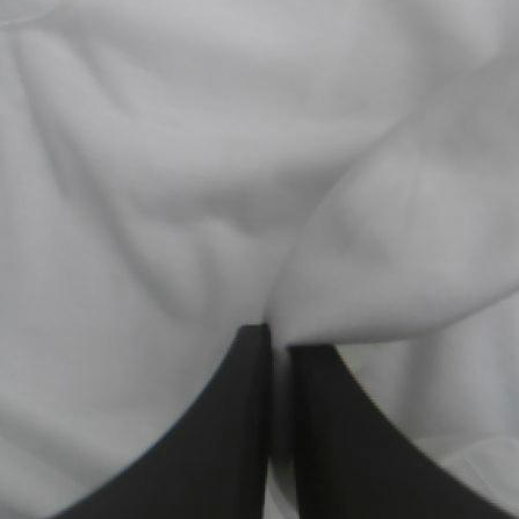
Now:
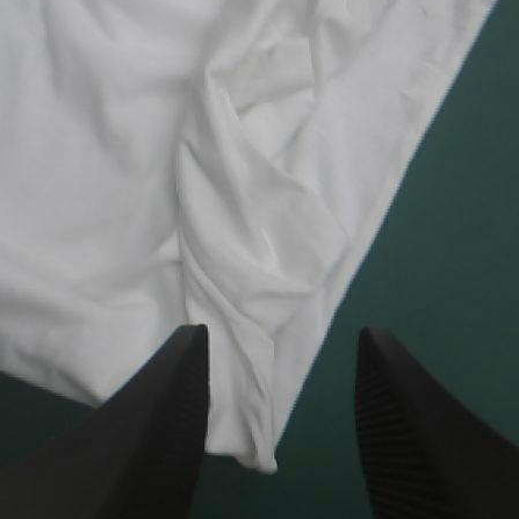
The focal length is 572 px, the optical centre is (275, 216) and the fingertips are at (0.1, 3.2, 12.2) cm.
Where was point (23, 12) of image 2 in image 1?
out of view
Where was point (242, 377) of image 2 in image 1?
out of view
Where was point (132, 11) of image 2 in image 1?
[141, 54]
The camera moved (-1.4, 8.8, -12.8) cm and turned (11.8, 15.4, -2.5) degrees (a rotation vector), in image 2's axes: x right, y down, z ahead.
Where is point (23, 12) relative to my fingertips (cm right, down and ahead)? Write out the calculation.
In image 1: out of view, so can't triangulate
Depth ≈ 29.5 cm
Right of the camera ≈ -12.8 cm
Down from the camera ≈ -10.4 cm
From the fingertips = (right, down, depth) - fingertips = (-12.8, -10.4, 29.5) - (0.1, 3.2, 12.2) = (-12.9, -13.6, 17.3) cm
Between the fingers? no
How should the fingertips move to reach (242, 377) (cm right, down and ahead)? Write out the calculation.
In image 1: out of view, so can't triangulate
Depth ≈ 29.3 cm
Right of the camera = (x - centre x) · depth / focal length = (242 - 275) · 29.3 / 572 = -1.7 cm
Down from the camera = (y - centre y) · depth / focal length = (377 - 216) · 29.3 / 572 = 8.2 cm
From the fingertips = (right, down, depth) - fingertips = (-1.7, 8.2, 29.3) - (0.1, 3.2, 12.2) = (-1.8, 5.0, 17.1) cm
Between the fingers? no
